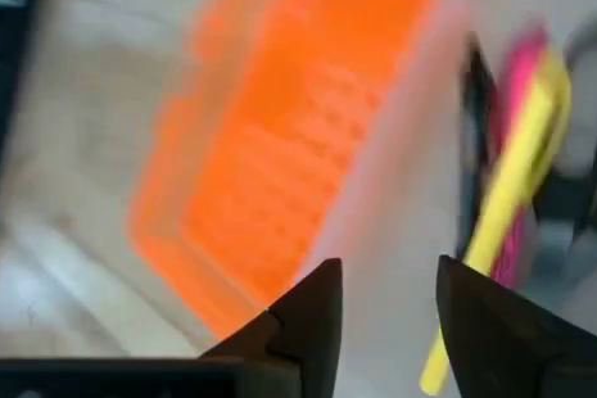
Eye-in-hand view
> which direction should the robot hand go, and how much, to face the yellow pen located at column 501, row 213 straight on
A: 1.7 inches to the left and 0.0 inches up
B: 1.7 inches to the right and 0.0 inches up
B
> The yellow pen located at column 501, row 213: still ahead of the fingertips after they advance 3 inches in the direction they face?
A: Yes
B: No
B
